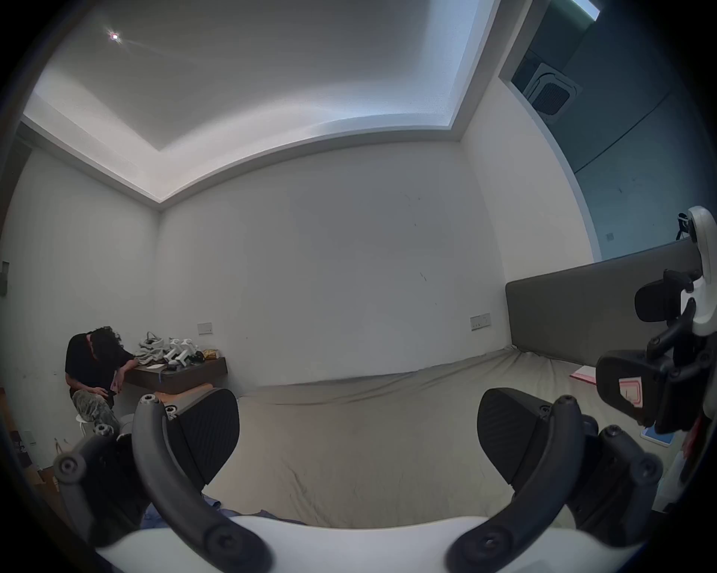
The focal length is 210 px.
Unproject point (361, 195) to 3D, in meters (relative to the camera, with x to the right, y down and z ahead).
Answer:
(0.019, -0.709, 1.538)

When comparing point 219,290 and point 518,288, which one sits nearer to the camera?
point 518,288

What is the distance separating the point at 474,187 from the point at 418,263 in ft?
2.898

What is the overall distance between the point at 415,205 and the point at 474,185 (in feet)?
1.970

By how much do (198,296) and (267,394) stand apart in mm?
1063

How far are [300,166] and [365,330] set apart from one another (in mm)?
1461

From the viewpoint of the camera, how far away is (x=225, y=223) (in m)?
1.572

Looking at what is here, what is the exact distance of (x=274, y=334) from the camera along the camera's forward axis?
1.462 m

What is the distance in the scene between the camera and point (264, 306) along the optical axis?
1485 mm

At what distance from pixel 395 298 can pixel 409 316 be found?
16.2 centimetres

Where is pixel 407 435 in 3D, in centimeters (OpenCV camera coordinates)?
(18.2, 55.6, 65.6)

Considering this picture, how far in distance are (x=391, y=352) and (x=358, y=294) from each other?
467 millimetres

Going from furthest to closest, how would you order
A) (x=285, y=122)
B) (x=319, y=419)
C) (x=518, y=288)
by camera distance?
1. (x=285, y=122)
2. (x=518, y=288)
3. (x=319, y=419)

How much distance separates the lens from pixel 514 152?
964 millimetres

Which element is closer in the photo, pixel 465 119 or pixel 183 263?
pixel 465 119

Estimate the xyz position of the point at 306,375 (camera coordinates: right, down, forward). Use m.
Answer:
(-0.377, 0.635, 1.424)

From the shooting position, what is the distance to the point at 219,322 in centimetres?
149.0

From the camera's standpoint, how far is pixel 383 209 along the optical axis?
151.9 cm

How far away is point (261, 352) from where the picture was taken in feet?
4.768

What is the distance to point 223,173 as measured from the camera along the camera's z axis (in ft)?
4.966

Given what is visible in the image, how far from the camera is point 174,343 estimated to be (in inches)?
47.21

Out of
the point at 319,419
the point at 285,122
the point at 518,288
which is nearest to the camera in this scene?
the point at 319,419

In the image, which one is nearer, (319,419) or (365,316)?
(319,419)
